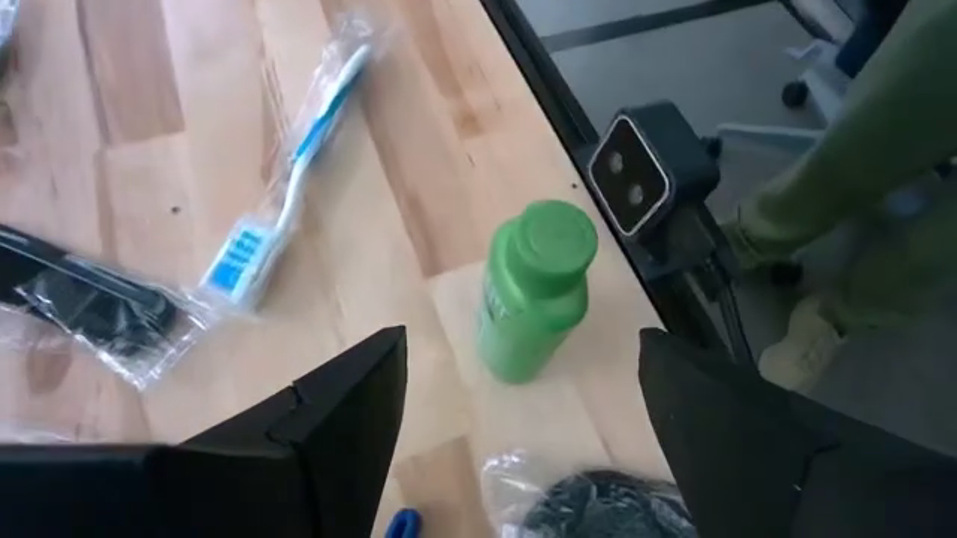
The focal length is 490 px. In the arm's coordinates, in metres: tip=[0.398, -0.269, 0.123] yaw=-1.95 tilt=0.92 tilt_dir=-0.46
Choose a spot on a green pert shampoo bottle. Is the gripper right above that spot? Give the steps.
Green pert shampoo bottle: at (534, 292)
Where the gripper would land: (482, 454)
Offset right in the image: about 0.006 m
Offset up in the image: about 0.024 m
Image right, in the arm's axes = (cos(yaw), sin(yaw)) = (cos(-1.95), sin(-1.95)) = (-0.370, -0.929)
Image up, in the arm's axes = (-sin(yaw), cos(yaw)) = (0.929, -0.370)
Move = offset right * image right + offset up * image up = 0.006 * (-0.370, -0.929) + 0.024 * (0.929, -0.370) = (0.020, -0.014) m
Goal = tip + move = (0.398, -0.269) + (0.020, -0.014) = (0.418, -0.283) m
Length of the move = sqrt(0.020^2 + (-0.014)^2) = 0.024 m
Lined up (within 0.02 m)? 0.024 >= 0.02, so no
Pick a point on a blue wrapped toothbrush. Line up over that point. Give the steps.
Blue wrapped toothbrush: at (284, 165)
Where the gripper would land: (482, 454)
Offset right in the image: about -0.103 m
Offset up in the image: about 0.137 m
Image right, in the arm's axes = (cos(yaw), sin(yaw)) = (cos(-1.95), sin(-1.95)) = (-0.370, -0.929)
Image up, in the arm's axes = (-sin(yaw), cos(yaw)) = (0.929, -0.370)
Move = offset right * image right + offset up * image up = -0.103 * (-0.370, -0.929) + 0.137 * (0.929, -0.370) = (0.165, 0.045) m
Goal = tip + move = (0.398, -0.269) + (0.165, 0.045) = (0.563, -0.224) m
Length of the move = sqrt(0.165^2 + 0.045^2) = 0.171 m
Lined up to begin with (within 0.02 m)? 0.171 >= 0.02, so no
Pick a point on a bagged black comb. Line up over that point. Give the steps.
Bagged black comb: at (82, 299)
Where the gripper would land: (482, 454)
Offset right in the image: about -0.170 m
Offset up in the image: about 0.057 m
Image right, in the arm's axes = (cos(yaw), sin(yaw)) = (cos(-1.95), sin(-1.95)) = (-0.370, -0.929)
Image up, in the arm's axes = (-sin(yaw), cos(yaw)) = (0.929, -0.370)
Move = offset right * image right + offset up * image up = -0.170 * (-0.370, -0.929) + 0.057 * (0.929, -0.370) = (0.116, 0.137) m
Goal = tip + move = (0.398, -0.269) + (0.116, 0.137) = (0.514, -0.132) m
Length of the move = sqrt(0.116^2 + 0.137^2) = 0.180 m
Lined up to begin with (within 0.02 m)? 0.180 >= 0.02, so no
